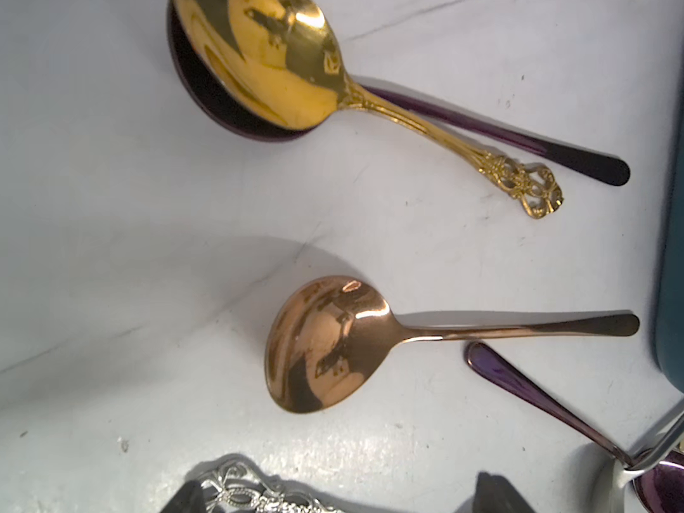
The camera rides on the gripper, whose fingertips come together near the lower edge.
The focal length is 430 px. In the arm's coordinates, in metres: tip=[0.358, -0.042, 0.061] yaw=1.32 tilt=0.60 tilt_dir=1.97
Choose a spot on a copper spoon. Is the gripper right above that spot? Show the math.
Copper spoon: at (329, 341)
Where the gripper would land: (262, 404)
Gap right in the image: about 0.017 m
Gap up in the image: about 0.021 m
Image right, in the arm's axes = (cos(yaw), sin(yaw)) = (cos(1.32), sin(1.32)) = (0.248, 0.969)
Image up, in the arm's axes = (-sin(yaw), cos(yaw)) = (-0.969, 0.248)
Move = gap right * image right + gap up * image up = 0.017 * (0.248, 0.969) + 0.021 * (-0.969, 0.248) = (-0.016, 0.022) m
Goal = tip + move = (0.358, -0.042) + (-0.016, 0.022) = (0.342, -0.020) m
Distance to move = sqrt((-0.016)^2 + 0.022^2) = 0.027 m
Lined up (within 0.02 m)? 0.027 >= 0.02, so no
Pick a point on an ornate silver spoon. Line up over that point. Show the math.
Ornate silver spoon: at (295, 512)
Where the gripper would land: (262, 404)
Gap right in the image: about 0.010 m
Gap up in the image: about -0.039 m
Image right, in the arm's axes = (cos(yaw), sin(yaw)) = (cos(1.32), sin(1.32)) = (0.248, 0.969)
Image up, in the arm's axes = (-sin(yaw), cos(yaw)) = (-0.969, 0.248)
Move = gap right * image right + gap up * image up = 0.010 * (0.248, 0.969) + (-0.039) * (-0.969, 0.248) = (0.040, 0.000) m
Goal = tip + move = (0.358, -0.042) + (0.040, 0.000) = (0.398, -0.042) m
Distance to move = sqrt(0.040^2 + 0.000^2) = 0.040 m
Already lined up (within 0.02 m)? 0.040 >= 0.02, so no
